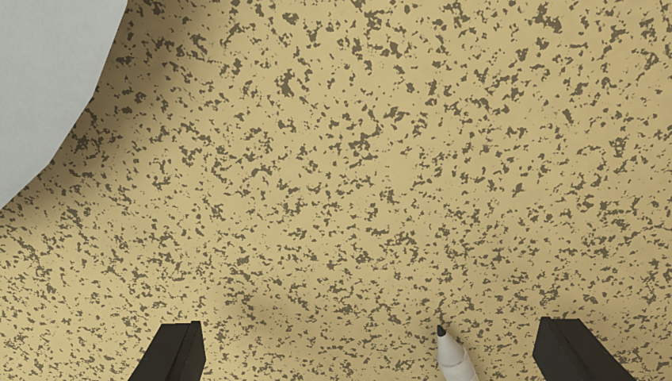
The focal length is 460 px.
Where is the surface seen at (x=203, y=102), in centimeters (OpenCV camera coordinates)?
(-2.7, -1.8, 9.4)

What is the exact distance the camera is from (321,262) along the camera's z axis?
0.110 m

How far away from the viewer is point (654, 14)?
0.271 feet

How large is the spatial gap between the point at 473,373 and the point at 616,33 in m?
0.082

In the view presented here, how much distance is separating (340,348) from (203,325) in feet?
0.119

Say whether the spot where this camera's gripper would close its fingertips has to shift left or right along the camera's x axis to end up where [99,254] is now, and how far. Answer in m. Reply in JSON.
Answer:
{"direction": "left", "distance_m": 0.065}

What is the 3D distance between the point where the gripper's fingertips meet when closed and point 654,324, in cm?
7.1

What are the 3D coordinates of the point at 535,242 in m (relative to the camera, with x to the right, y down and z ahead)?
(0.045, 0.012, 0.104)

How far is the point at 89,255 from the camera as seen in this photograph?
112 mm

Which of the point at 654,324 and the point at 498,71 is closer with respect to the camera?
the point at 498,71

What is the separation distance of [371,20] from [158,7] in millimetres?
40

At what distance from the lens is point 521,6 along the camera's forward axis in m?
0.083

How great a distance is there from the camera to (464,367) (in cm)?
11.3

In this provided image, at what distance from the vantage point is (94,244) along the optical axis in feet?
0.362

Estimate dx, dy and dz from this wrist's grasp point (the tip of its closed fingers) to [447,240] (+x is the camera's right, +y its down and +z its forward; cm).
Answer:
(1.8, -2.1, 0.4)

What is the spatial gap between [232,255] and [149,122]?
0.036 m

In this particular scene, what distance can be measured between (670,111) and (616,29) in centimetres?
2.1

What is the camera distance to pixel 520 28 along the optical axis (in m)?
0.085

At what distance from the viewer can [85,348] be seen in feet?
0.413

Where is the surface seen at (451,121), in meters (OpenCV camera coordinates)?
(0.023, -0.014, 0.093)

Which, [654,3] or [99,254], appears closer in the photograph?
[654,3]

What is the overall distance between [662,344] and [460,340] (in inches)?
1.98

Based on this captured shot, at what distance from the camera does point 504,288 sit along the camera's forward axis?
11.0cm
